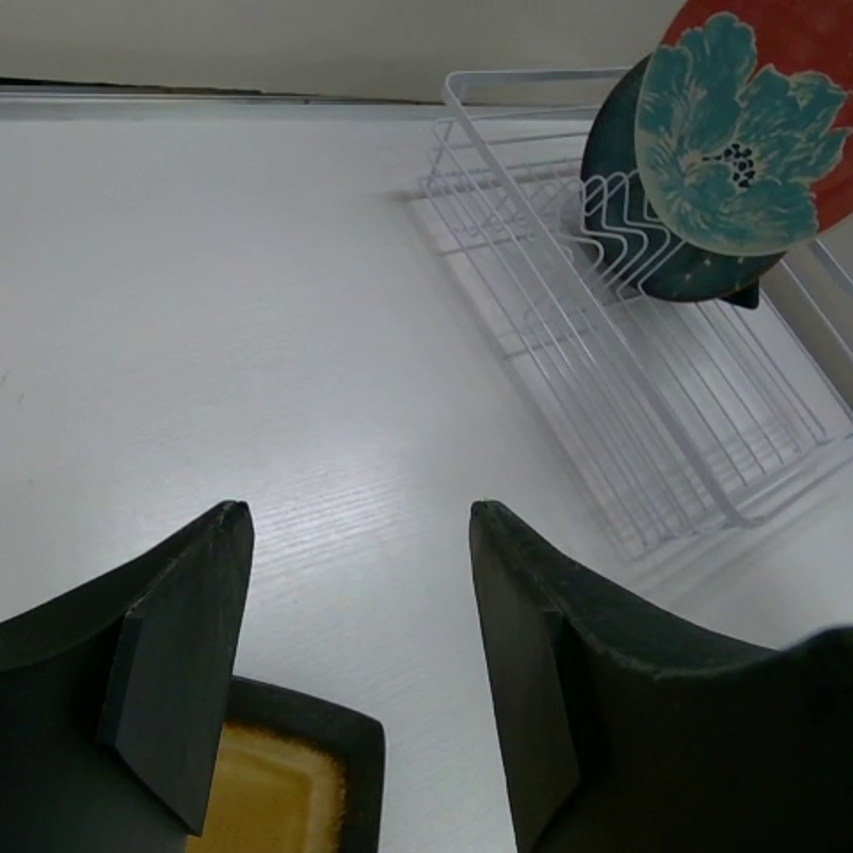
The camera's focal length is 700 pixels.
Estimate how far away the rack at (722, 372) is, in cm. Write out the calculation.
True size: about 49.0 cm
Edge pixels: (512, 71), (798, 498)
Apparent size = sqrt((798 - 512)^2 + (498 - 71)^2) = 514 px
Depth = focal length * true size / apparent size = 700 * 49.0 / 514 = 66.7 cm
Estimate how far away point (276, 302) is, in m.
0.520
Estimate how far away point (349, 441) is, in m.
0.488
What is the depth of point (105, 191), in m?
0.511
